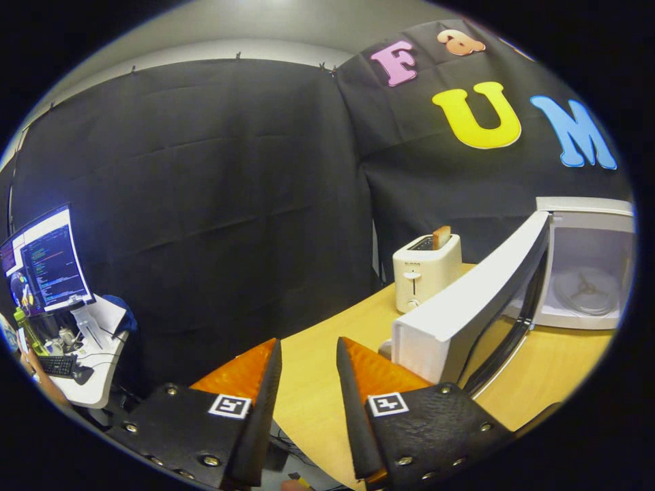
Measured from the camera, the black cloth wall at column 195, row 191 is 657 millimetres away.
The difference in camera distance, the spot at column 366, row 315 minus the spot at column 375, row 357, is 433 millimetres.
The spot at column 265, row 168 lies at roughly 802 millimetres from the camera.
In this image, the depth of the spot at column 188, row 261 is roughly 657 millimetres.
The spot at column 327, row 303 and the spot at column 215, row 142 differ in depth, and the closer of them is the spot at column 215, row 142.
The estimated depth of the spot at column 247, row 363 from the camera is 98 millimetres.
